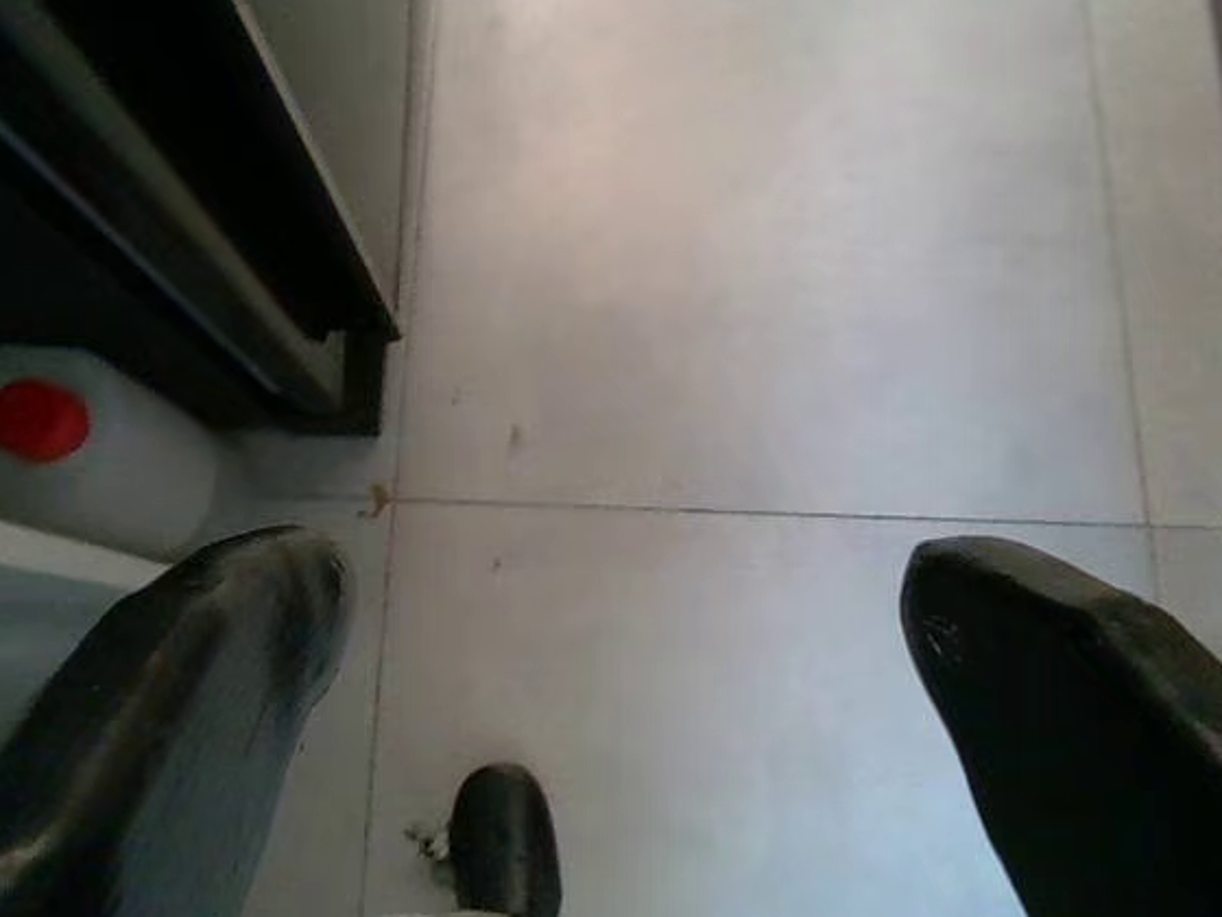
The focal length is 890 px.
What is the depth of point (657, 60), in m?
0.780
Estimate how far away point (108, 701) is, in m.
0.062
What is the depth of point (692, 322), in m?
0.725
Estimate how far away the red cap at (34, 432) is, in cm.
47.2
